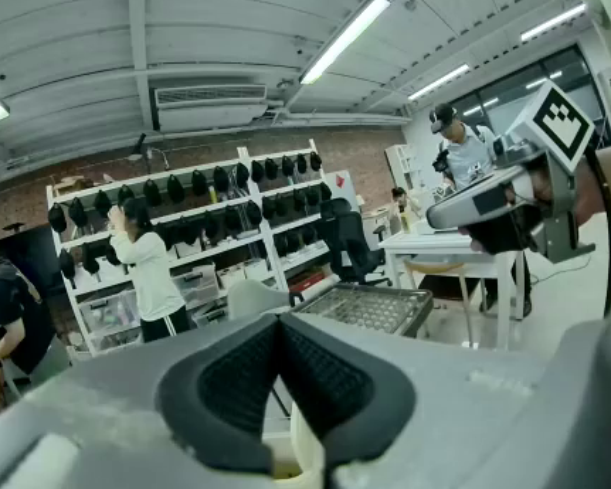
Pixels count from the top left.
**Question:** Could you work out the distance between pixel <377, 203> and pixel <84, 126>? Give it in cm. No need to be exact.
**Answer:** 442 centimetres

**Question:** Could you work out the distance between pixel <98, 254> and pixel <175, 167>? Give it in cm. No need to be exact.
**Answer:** 130 centimetres

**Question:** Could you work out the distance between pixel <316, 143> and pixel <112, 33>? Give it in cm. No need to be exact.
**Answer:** 286 centimetres

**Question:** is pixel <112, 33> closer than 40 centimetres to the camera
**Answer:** No

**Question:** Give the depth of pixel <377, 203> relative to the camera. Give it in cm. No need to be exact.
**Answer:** 367 centimetres

